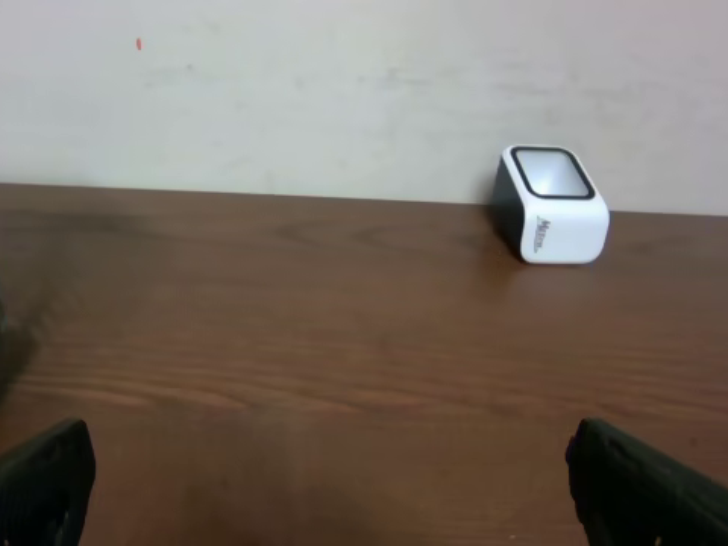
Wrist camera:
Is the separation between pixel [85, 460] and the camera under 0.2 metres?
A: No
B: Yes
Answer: B: Yes
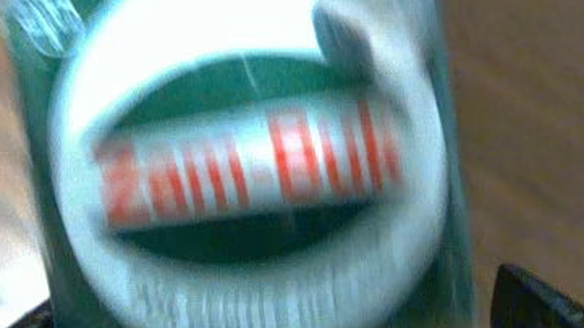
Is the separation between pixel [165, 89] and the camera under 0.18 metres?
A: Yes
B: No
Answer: A: Yes
